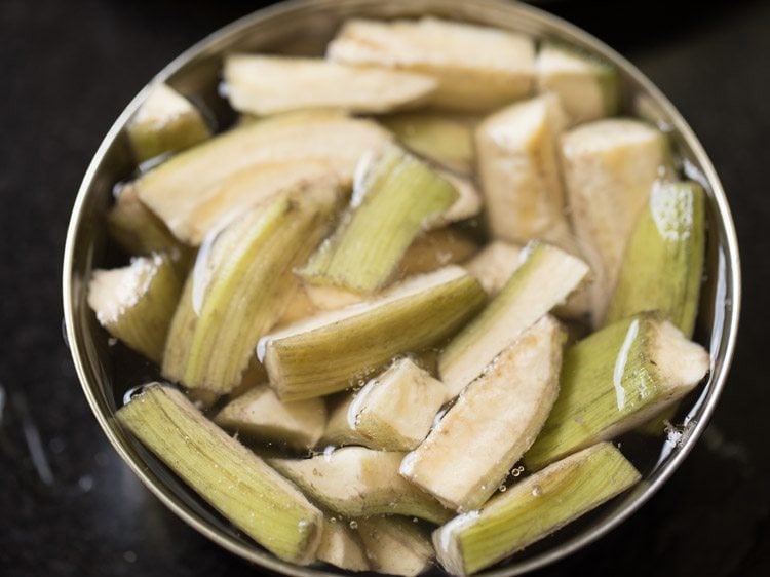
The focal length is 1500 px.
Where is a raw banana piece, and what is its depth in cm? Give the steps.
Location: (261, 160)
Opposite edges: (146, 203), (378, 125)
Apparent size = √((378 - 146)² + (203 - 125)²) = 245 px
Real size ≈ 5.5 cm
Depth = focal length · real size / apparent size = 1500 · 5.5 / 245 = 33.7 cm
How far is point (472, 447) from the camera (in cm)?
30.7
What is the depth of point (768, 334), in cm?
39.5
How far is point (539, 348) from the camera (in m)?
0.314
